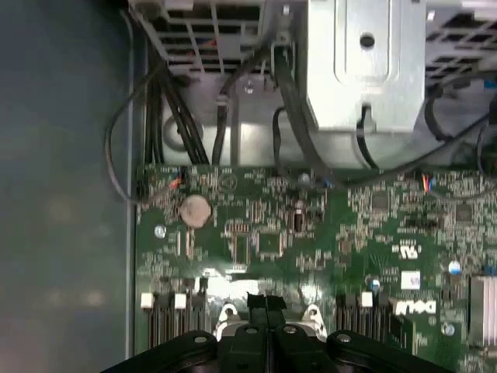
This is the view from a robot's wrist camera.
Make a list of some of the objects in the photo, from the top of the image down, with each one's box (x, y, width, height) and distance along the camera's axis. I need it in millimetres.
silver metal bracket: [297, 0, 129, 133], 124 mm
black cable: [212, 46, 59, 119], 174 mm
black cable: [274, 49, 69, 140], 133 mm
black cable: [425, 71, 72, 70], 198 mm
black cable: [144, 84, 10, 80], 218 mm
black cable: [477, 95, 20, 86], 163 mm
black cable: [356, 106, 23, 63], 128 mm
black cable: [272, 106, 13, 63], 221 mm
green circuit board: [135, 165, 362, 207], 206 mm
black cable: [427, 186, 70, 16], 207 mm
silver heat sink: [469, 277, 28, 70], 199 mm
black memory slot: [148, 310, 7, 39], 202 mm

